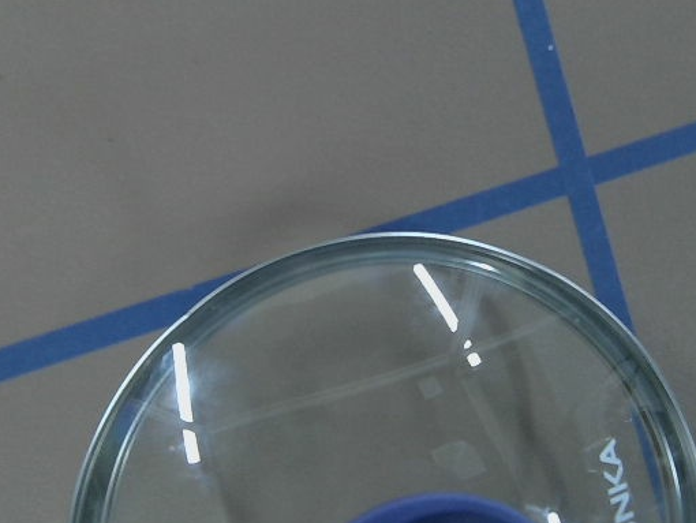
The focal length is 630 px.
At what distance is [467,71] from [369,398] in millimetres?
111

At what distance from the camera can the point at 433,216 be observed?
0.687ft

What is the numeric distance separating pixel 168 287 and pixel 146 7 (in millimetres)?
86

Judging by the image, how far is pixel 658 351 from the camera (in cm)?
21.9

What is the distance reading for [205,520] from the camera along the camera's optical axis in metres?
0.198

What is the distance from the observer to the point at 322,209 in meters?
0.207

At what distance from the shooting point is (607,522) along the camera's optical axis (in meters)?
0.201

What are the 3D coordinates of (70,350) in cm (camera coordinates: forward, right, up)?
(20.3, -8.7, -2.8)

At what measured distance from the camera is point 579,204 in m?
0.213

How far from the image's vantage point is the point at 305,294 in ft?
0.668

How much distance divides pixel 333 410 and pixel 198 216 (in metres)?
0.075

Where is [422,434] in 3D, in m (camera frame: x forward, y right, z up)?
(0.203, 0.024, -0.056)

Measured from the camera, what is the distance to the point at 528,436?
20.4cm

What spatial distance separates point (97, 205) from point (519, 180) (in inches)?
5.34

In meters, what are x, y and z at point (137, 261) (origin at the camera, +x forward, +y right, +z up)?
(0.203, -0.066, 0.000)

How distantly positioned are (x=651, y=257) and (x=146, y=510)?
0.613ft

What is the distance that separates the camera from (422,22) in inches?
8.12

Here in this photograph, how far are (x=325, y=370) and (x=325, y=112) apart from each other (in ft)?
0.271
